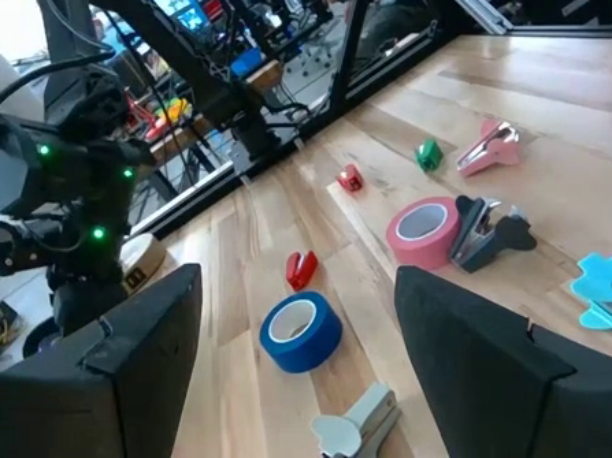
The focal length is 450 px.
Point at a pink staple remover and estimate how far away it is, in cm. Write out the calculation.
Pixel: (496, 148)
Opposite edges: (467, 150), (519, 138)
Size in the image = √((519 - 467)² + (150 - 138)²) = 53 px
Actual size ≈ 4.3 cm
Distance = focal length × actual size / size in the image = 450 × 4.3 / 53 = 36.5 cm
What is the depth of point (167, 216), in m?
0.831
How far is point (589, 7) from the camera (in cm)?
71.7
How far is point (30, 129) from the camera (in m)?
0.354
